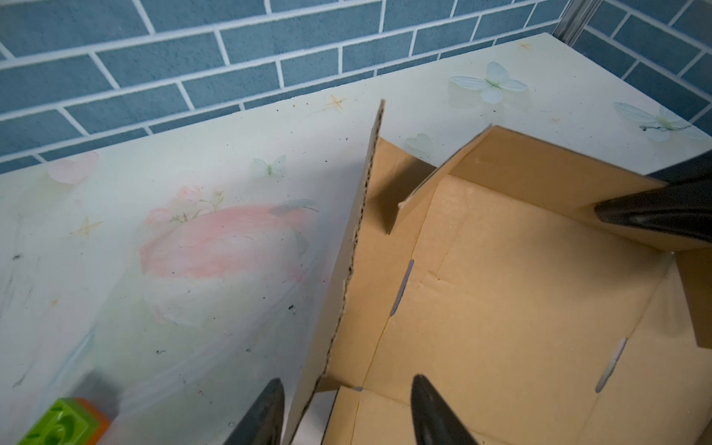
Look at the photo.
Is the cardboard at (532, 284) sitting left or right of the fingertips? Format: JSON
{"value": "right"}
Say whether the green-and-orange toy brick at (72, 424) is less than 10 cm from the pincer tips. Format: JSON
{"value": false}
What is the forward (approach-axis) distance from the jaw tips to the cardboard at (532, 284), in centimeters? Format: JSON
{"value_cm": 7.3}
